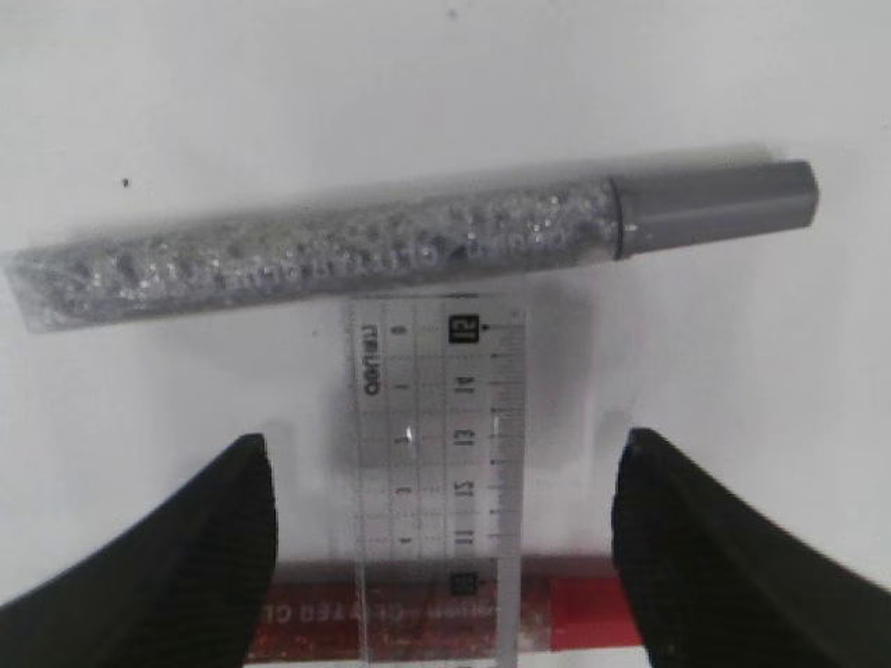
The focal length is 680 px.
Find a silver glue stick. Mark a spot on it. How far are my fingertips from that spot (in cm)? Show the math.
Where the fingertips would meet: pixel (442, 451), depth ≈ 12.1 cm
Silver glue stick: pixel (350, 251), depth ≈ 10.7 cm
Forward = object depth - fingertip depth = 10.7 - 12.1 = -1.4 cm
Right of the fingertips ≈ -1.4 cm
Down from the fingertips ≈ -3.4 cm
Distance = √(forward² + right² + down²) = √((-1.4)² + (-1.4)² + (-3.4)²) = 3.9 cm
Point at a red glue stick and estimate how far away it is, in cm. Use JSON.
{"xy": [419, 618], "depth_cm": 13.2}
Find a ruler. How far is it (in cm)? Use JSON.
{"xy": [439, 419], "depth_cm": 11.6}
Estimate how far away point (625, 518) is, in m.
0.11
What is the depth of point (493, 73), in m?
0.11
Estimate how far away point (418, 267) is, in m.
0.11
